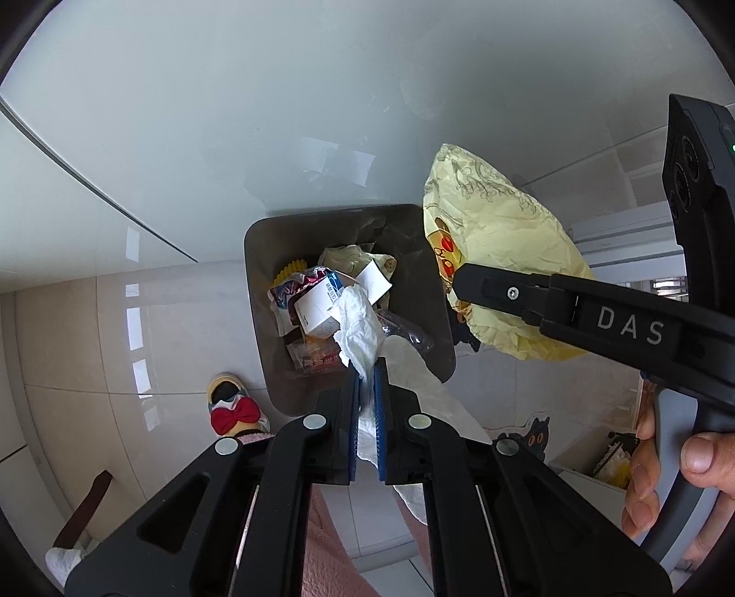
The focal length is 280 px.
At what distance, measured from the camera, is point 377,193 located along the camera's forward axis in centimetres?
25.0

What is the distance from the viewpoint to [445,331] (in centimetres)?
29.8

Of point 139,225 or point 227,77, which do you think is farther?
point 139,225

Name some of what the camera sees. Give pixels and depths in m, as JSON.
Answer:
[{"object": "dark grey trash bin", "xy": [271, 294], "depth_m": 0.289}, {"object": "crumpled yellow printed wrapper", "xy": [496, 239], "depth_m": 0.120}, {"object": "red bow", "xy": [236, 411], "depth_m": 0.487}, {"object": "crumpled white tissue", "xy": [361, 331], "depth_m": 0.108}, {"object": "white glossy wall", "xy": [321, 92], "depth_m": 0.108}]

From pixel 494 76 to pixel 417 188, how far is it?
0.151 meters

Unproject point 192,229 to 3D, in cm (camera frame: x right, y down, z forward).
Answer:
(-20.4, -7.7, 27.7)

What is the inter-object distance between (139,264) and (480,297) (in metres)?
0.541

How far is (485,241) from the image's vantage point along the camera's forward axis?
0.406 feet

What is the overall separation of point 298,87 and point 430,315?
27.2 centimetres

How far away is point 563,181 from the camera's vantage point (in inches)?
8.44

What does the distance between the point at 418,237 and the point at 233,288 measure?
1.368 feet

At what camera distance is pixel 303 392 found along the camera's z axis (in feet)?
0.919

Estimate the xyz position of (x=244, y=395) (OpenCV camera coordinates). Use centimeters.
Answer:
(-25.3, 20.5, 51.4)

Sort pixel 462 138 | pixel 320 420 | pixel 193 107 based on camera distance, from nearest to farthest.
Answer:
pixel 320 420
pixel 193 107
pixel 462 138

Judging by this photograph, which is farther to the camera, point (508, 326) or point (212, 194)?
point (212, 194)

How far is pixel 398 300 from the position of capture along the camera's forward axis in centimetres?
38.2

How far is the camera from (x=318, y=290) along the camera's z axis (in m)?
0.311

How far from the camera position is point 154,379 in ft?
1.589
